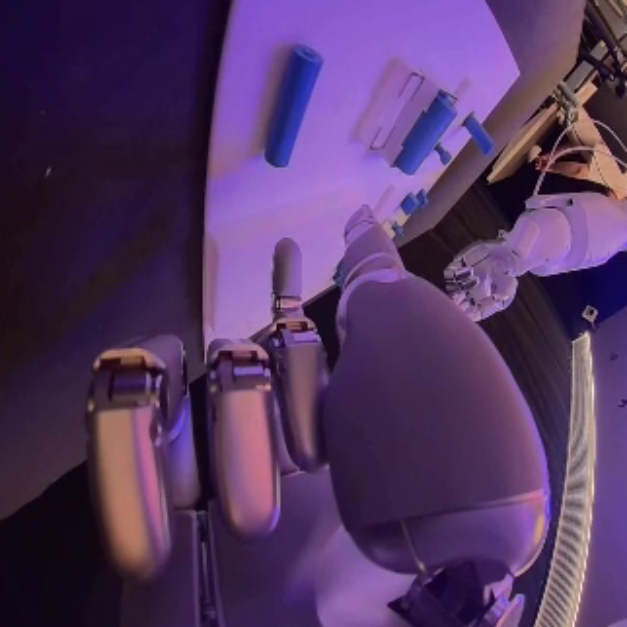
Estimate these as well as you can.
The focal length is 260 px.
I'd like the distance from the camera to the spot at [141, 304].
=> roughly 16.1 centimetres
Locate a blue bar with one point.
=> [293, 106]
